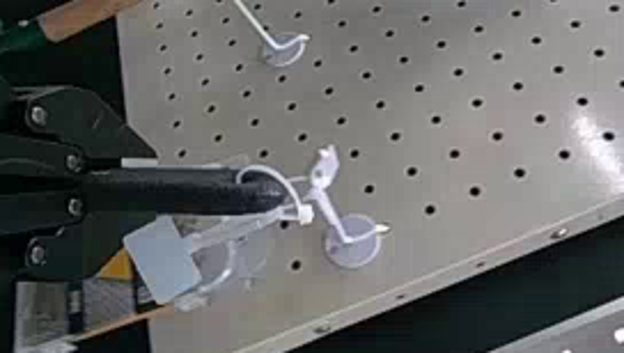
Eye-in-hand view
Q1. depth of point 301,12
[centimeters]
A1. 40.8cm

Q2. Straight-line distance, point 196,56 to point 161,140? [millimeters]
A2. 81mm

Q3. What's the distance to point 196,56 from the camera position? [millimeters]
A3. 419mm

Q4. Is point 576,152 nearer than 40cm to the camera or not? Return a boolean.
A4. True

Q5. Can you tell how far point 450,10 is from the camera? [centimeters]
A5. 36.3cm

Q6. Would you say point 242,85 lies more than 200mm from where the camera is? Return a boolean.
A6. True

